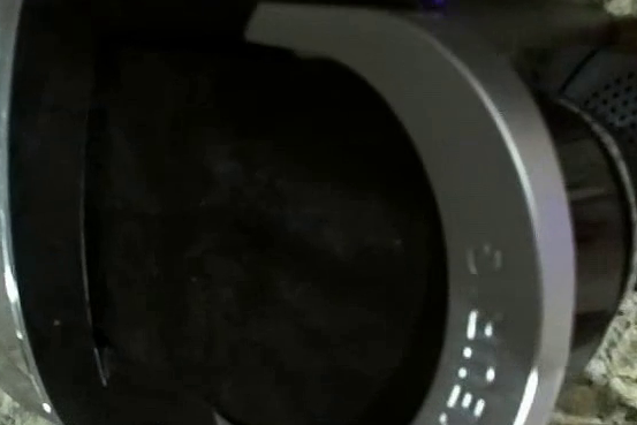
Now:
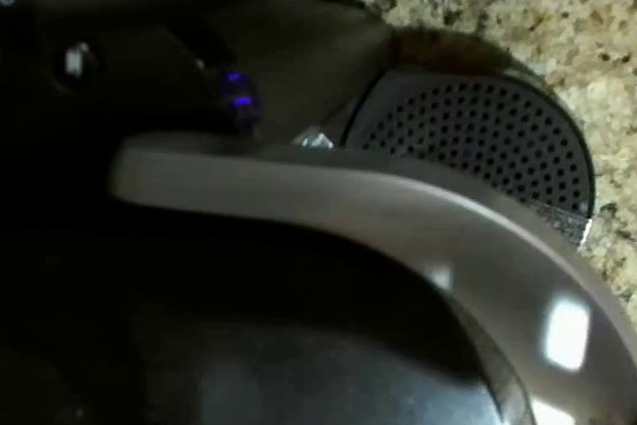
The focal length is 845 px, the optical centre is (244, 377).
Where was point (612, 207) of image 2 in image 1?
out of view
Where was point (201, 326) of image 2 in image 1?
[365, 141]
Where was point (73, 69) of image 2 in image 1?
out of view
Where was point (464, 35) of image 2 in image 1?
out of view
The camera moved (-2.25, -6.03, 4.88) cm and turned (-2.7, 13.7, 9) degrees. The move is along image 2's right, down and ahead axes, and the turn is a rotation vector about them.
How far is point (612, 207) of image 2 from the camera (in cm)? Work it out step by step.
Same point in image 1: out of view, so can't triangulate
Estimated depth ≈ 41.9 cm
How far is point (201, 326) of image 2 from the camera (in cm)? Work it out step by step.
Same point in image 1: (365, 141)
Lens distortion: small
Without the rotation = (365, 141) rotated by (2.7, -13.7, -9) degrees = (121, 97)
Parallax in y = 97 − 326 = -229 px
Pixels from centre = 97 − 377 = -280 px
Depth = (focal length × move down − pixels from centre × move ahead) ÷ parallax = (845 × (-6.03) − (-280) × 4.88) ÷ (-229) = (-5095.35 − (-1366.4)) ÷ (-229) = -3728.95 ÷ (-229) = 16.3 cm
